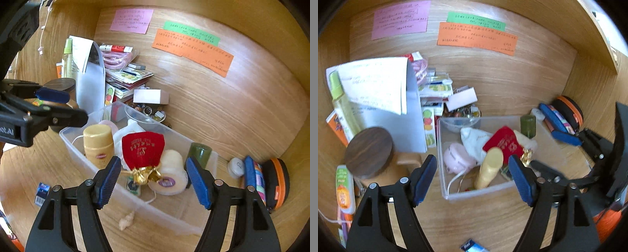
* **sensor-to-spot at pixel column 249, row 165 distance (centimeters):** 24
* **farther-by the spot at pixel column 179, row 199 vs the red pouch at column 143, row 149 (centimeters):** 3
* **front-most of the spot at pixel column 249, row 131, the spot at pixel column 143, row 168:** spot at pixel column 143, row 168
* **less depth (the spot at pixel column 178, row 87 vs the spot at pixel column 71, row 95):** spot at pixel column 71, row 95
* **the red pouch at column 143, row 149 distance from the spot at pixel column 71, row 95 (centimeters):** 19
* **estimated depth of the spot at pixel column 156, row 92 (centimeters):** 26
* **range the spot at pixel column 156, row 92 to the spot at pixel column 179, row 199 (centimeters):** 23
